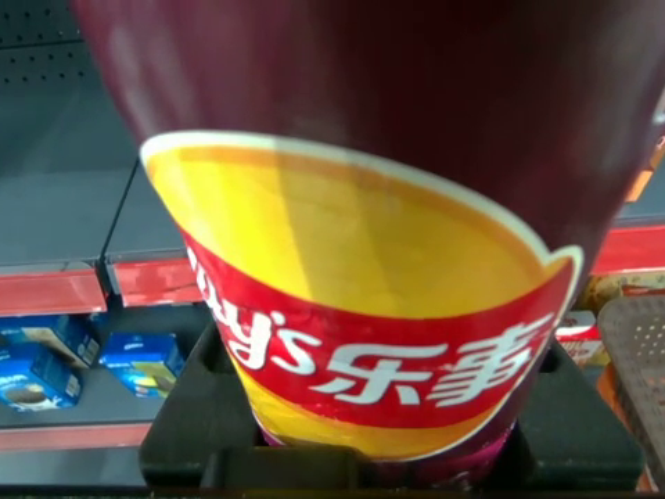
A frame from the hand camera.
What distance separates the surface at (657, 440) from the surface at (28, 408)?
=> Approximately 83.8cm.
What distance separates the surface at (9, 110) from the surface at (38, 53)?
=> Approximately 7.9cm.
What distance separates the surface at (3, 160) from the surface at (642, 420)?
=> Approximately 66.1cm.
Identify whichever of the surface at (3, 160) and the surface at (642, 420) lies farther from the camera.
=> That's the surface at (3, 160).
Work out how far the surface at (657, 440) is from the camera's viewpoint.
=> Roughly 32.8cm from the viewpoint.
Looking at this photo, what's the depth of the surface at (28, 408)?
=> Approximately 73.3cm.
